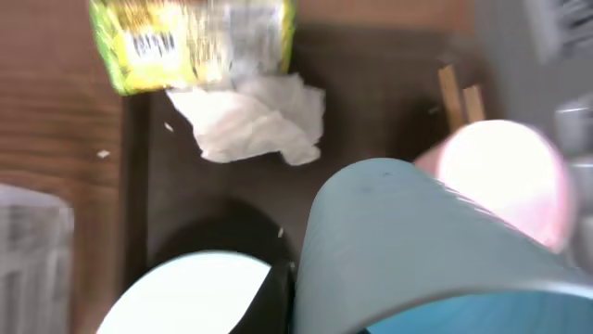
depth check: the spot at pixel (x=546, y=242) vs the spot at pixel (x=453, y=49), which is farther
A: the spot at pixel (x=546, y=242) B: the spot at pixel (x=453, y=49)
B
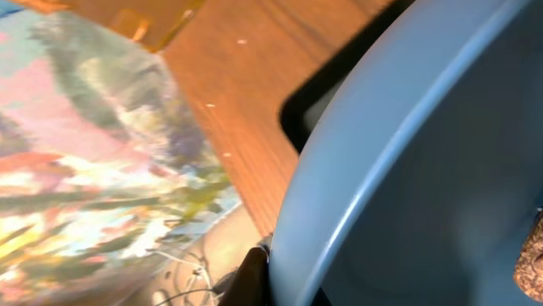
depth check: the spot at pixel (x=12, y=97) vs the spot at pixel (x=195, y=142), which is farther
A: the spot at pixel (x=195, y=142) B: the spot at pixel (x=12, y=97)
A
